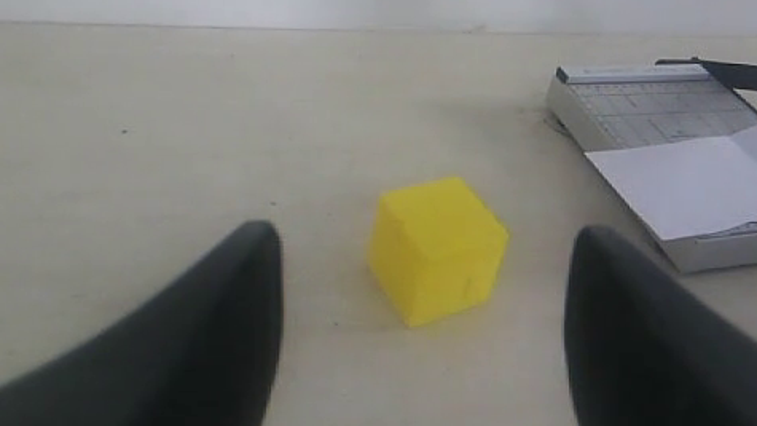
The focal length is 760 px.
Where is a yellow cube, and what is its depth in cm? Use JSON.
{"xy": [437, 246], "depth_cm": 45.6}
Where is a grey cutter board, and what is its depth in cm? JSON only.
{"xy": [611, 107], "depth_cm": 67.8}
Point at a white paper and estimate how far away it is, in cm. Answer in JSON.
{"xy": [692, 187], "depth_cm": 59.8}
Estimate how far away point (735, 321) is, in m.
0.54
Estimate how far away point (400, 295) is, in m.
0.48
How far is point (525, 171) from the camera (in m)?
0.64
